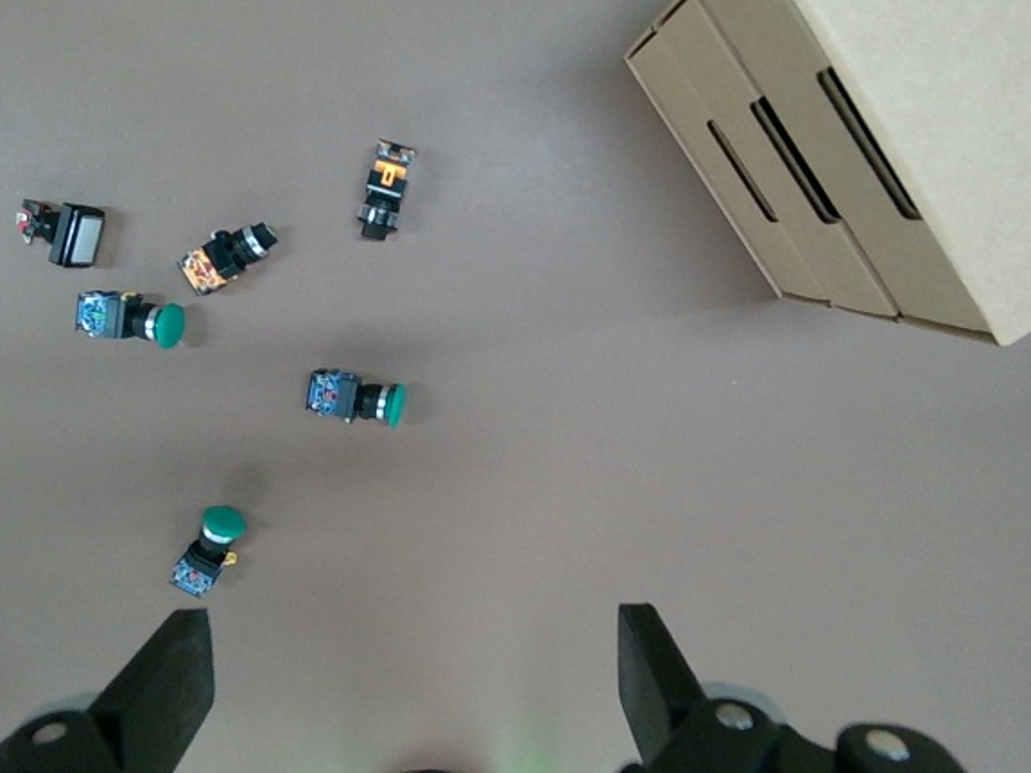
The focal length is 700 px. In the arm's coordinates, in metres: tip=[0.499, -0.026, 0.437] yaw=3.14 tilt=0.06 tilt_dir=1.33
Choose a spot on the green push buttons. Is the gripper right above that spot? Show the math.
Green push buttons: pixel (354, 399)
Going straight down, the gripper lands at: (451, 342)
Error right in the image ≈ -0.082 m
Error up in the image ≈ -0.042 m
Image right, in the arm's axes = (cos(yaw), sin(yaw)) = (cos(3.14), sin(3.14)) = (-1.000, 0.002)
Image up, in the arm's axes = (-sin(yaw), cos(yaw)) = (-0.002, -1.000)
Move = error right × image right + error up × image up = -0.082 × (-1.000, 0.002) + (-0.042) × (-0.002, -1.000) = (0.082, 0.042) m
New position = tip + move = (0.499, -0.026) + (0.082, 0.042) = (0.581, 0.016) m
Length of the move = √(0.082² + 0.042²) = 0.092 m
Lined up (within 0.02 m)? 0.092 ≥ 0.02, so no
